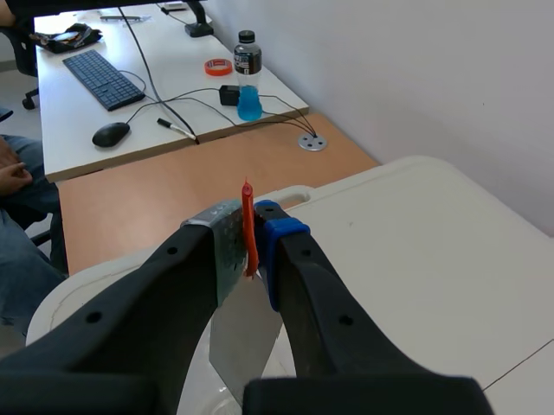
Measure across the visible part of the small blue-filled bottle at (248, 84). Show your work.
Physical span ≈ 22.3 cm
Endpoints: (248, 30), (248, 120)
Apparent span = 120 - 30 = 90 px
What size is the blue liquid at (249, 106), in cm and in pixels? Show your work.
Physical span ≈ 8.9 cm
Endpoints: (249, 86), (249, 120)
Apparent span = 120 - 86 = 34 px
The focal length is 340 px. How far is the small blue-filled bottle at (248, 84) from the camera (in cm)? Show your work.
Distance = focal length * physical span / apparent span = 340 * 22.3 / 90 = 84.2 cm
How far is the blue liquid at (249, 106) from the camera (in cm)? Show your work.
Distance = focal length * physical span / apparent span = 340 * 8.9 / 34 = 89.0 cm
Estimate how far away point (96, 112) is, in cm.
92.0
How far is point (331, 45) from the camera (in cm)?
84.1
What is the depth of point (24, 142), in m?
1.078
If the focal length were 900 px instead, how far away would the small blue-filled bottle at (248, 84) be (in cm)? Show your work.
Distance = focal length * physical span / apparent span = 900 * 22.3 / 90 = 223.0 cm
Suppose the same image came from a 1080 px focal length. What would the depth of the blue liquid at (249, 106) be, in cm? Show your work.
Distance = focal length * physical span / apparent span = 1080 * 8.9 / 34 = 282.7 cm
